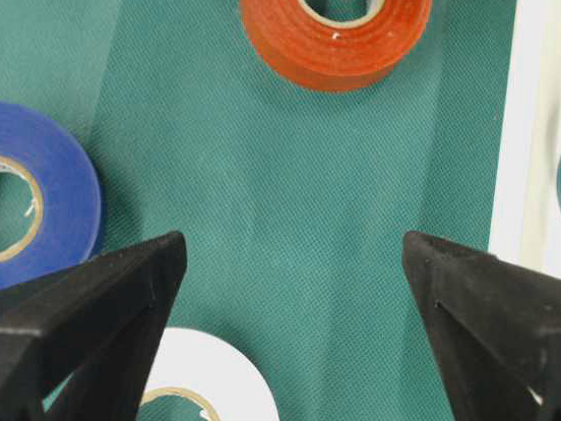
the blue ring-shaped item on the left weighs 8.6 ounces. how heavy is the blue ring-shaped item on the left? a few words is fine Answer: 8.6 ounces
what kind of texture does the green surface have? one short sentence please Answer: it has a fine, woven fabric texture.
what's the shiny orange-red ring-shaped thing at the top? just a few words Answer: a roll of tape
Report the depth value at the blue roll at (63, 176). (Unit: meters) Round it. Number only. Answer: 0.23
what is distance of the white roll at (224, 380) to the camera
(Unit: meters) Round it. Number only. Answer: 0.23
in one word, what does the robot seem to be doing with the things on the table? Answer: sorting
